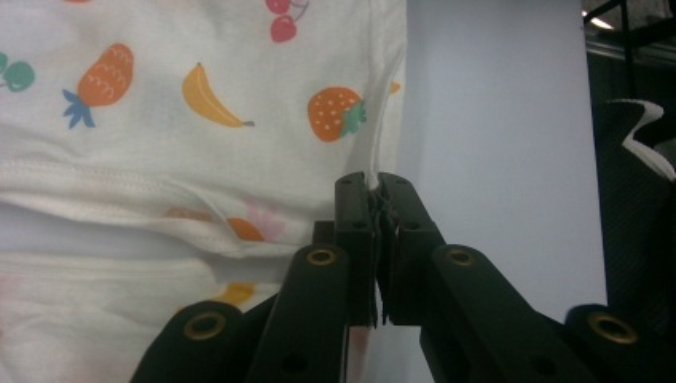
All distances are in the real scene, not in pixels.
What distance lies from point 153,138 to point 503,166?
0.144 metres

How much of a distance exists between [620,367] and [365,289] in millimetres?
45

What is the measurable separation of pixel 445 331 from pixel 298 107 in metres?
0.102

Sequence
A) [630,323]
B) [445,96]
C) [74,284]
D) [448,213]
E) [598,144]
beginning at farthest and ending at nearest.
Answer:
1. [598,144]
2. [445,96]
3. [448,213]
4. [74,284]
5. [630,323]

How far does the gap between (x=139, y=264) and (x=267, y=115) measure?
7.0cm

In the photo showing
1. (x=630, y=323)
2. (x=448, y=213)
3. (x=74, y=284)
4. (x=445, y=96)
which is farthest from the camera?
(x=445, y=96)

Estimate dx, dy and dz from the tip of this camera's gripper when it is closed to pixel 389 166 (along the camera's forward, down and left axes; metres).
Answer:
(0.012, -0.017, -0.009)

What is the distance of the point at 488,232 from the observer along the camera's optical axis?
0.131 m

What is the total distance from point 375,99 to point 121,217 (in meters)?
0.104

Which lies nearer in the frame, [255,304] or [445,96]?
[255,304]

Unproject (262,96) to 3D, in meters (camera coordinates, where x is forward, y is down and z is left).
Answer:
(0.149, -0.041, 0.033)

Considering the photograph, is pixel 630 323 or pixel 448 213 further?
pixel 448 213

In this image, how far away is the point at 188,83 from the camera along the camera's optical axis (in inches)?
5.99

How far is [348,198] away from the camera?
0.305 ft

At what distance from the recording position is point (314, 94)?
0.143 metres

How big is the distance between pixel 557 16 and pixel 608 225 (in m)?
0.110

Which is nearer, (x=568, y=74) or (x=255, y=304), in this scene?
(x=255, y=304)

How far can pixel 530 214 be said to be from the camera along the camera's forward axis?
134mm

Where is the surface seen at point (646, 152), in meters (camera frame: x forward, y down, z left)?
(0.190, -0.022, -0.171)

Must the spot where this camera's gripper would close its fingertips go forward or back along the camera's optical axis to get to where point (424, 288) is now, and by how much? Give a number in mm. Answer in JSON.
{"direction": "back", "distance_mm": 37}

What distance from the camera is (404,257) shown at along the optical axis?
0.251 ft

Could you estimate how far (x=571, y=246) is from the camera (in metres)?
0.129

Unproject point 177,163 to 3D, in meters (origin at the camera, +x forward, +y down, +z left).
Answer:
(0.136, -0.011, 0.063)

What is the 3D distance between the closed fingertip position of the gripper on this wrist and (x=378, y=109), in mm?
44

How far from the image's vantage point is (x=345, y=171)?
125mm

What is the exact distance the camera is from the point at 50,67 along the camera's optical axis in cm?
15.9

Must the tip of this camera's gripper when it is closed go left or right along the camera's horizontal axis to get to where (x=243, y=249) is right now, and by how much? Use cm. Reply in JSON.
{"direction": "left", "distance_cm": 3.9}
